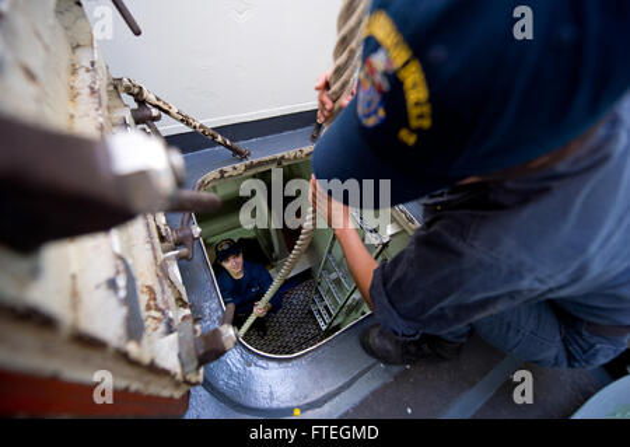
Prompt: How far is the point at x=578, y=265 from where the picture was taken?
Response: The camera is 68.9 cm from the point at x=578, y=265.

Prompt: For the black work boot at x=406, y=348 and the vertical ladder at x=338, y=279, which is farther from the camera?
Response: It's the vertical ladder.

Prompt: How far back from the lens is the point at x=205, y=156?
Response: It's roughly 158.7 cm from the lens.

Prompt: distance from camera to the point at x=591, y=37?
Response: Estimated at 53.9 cm.

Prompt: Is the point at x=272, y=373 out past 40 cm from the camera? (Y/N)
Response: Y

